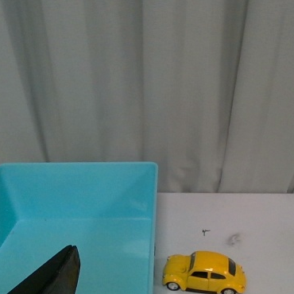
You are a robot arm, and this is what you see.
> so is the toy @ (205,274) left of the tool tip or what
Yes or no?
No.
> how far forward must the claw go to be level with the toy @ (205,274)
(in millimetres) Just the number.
202
